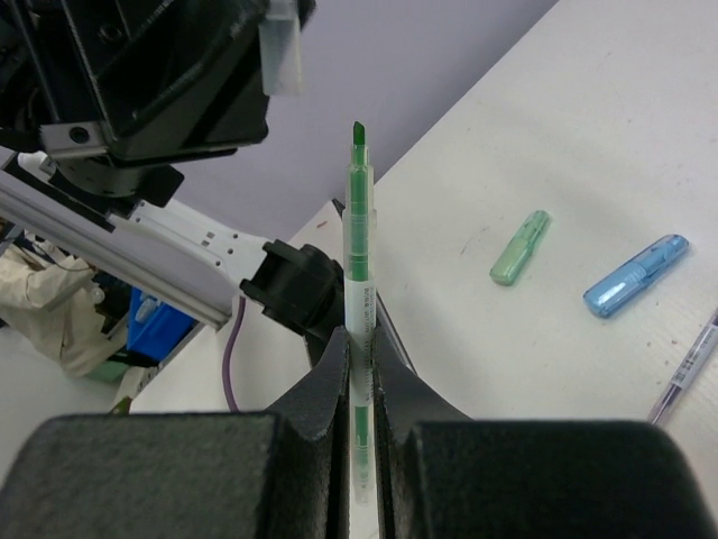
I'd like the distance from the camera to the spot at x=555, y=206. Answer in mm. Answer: 442 millimeters
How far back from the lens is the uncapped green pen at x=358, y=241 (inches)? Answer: 4.7 inches
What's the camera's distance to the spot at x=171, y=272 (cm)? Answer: 73.4 centimeters
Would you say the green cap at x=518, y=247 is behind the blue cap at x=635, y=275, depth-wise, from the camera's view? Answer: yep
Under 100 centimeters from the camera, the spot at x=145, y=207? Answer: yep
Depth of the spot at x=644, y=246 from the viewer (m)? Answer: 0.359 meters
